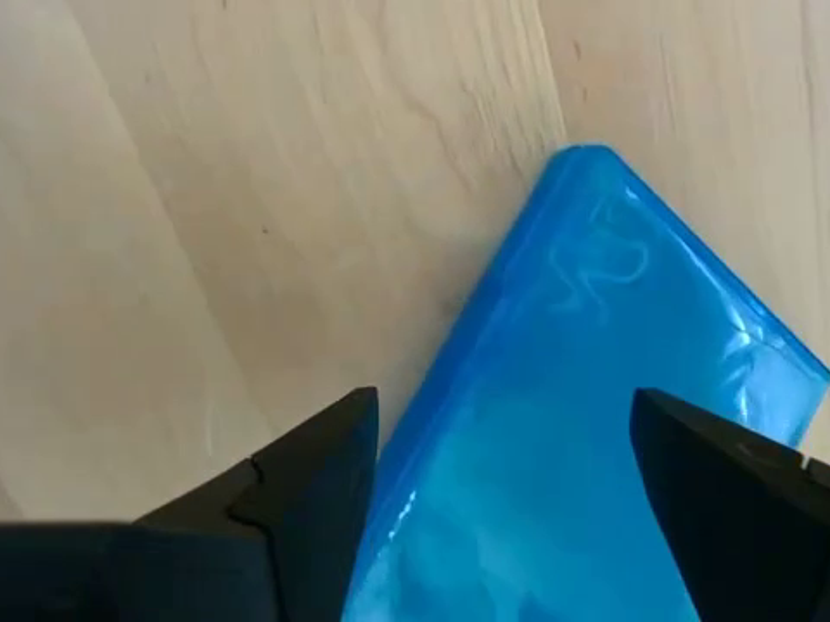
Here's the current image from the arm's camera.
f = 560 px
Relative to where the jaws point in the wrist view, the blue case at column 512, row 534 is two inches down.
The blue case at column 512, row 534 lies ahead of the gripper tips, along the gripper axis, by one inch.
